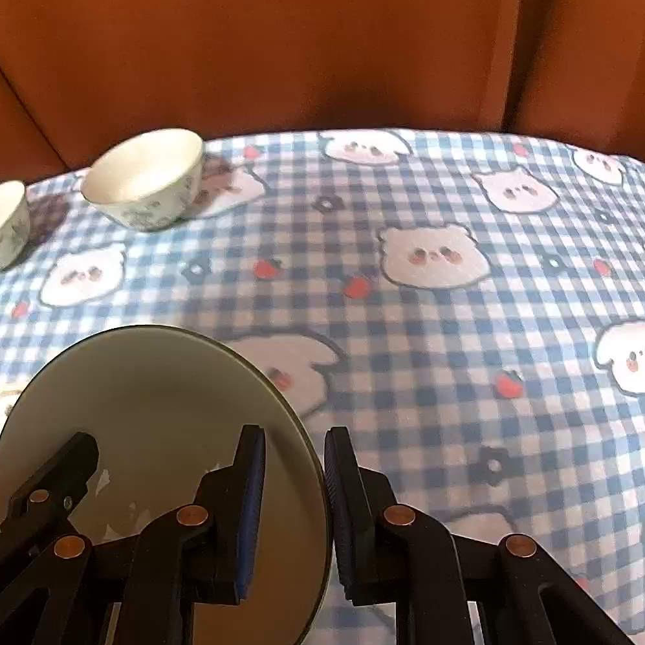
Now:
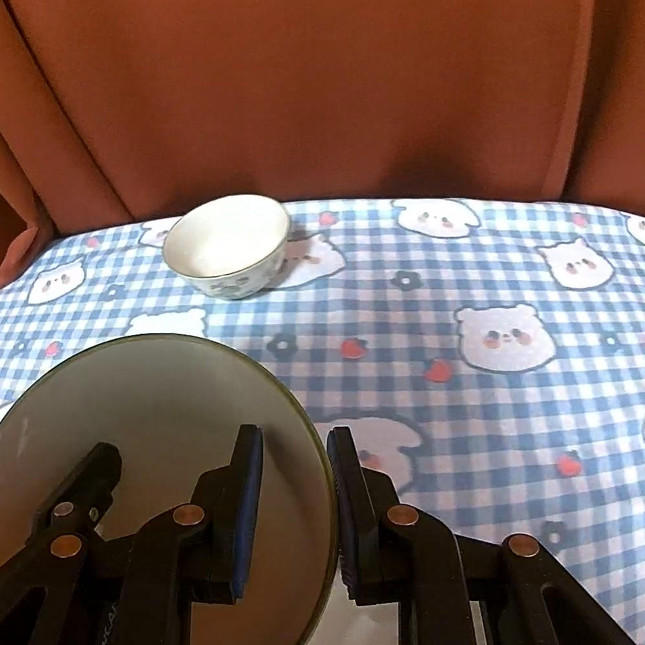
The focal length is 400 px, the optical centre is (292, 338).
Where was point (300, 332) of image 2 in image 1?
[215, 256]
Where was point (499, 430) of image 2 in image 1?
[424, 347]
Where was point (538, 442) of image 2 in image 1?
[471, 360]
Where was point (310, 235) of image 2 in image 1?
[233, 168]
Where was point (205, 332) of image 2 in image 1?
[124, 265]
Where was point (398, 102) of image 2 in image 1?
[320, 33]
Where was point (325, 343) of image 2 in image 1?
[239, 265]
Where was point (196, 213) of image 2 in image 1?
[116, 150]
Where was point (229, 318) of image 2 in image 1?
[147, 249]
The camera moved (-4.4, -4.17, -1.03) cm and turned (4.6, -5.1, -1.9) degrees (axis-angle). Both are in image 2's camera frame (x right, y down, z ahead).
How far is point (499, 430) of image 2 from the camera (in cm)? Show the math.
Match in image 1: (424, 347)
Lens distortion: too large to triangulate
Estimated depth ≈ 28.6 cm
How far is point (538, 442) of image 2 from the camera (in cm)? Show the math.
Match in image 1: (471, 360)
Lens distortion: too large to triangulate
Estimated depth ≈ 27.3 cm
